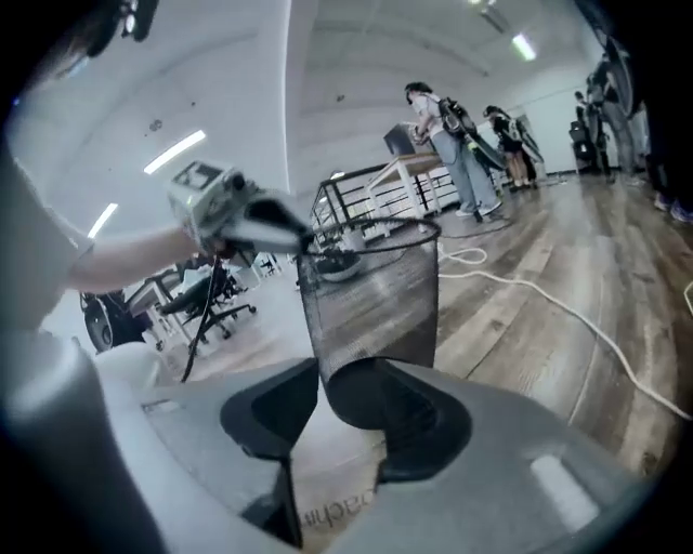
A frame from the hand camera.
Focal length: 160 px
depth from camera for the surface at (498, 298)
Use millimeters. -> approx. 368 millimeters
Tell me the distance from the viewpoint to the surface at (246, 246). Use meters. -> approx. 0.173 meters
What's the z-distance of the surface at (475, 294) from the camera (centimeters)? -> approx. 43.0 centimeters
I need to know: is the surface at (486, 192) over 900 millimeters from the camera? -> yes
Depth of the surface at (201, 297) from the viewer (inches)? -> approx. 39.3 inches
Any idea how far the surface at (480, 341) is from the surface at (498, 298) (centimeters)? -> approx. 17.5 centimeters
